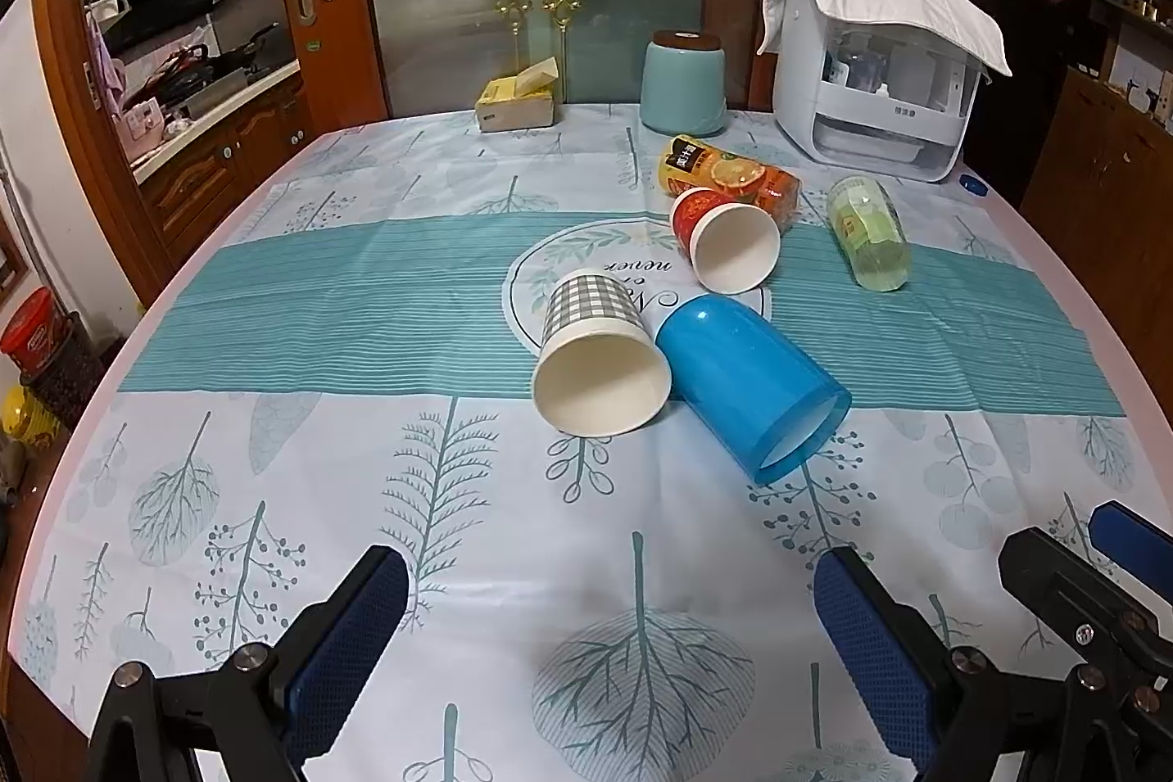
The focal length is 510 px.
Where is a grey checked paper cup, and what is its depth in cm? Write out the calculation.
Location: (596, 355)
Edges: (538, 344), (669, 368)
Size in the image = √((669 - 538)² + (368 - 344)²) = 133 px
True size ≈ 6.8 cm
Distance = focal length · true size / size in the image = 510 · 6.8 / 133 = 26.1 cm
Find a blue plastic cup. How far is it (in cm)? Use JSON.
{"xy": [744, 381], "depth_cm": 24.6}
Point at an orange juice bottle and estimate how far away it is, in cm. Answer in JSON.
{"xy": [727, 175], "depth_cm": 40.2}
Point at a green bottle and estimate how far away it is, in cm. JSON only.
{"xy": [868, 234], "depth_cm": 35.2}
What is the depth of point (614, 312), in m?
0.26
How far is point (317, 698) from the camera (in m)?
0.07
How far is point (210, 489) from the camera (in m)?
0.26
